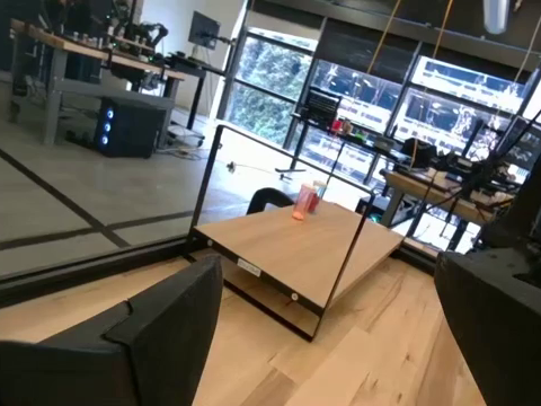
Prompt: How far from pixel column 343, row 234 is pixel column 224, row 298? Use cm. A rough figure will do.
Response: 27 centimeters

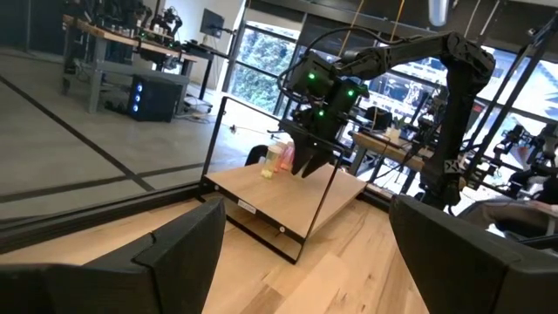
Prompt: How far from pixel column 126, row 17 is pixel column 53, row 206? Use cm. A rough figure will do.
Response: 211 centimeters

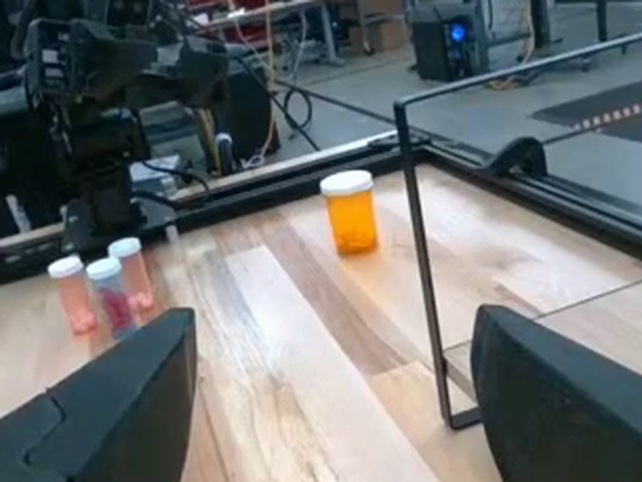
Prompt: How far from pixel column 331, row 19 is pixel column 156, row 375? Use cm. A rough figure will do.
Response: 434 centimeters

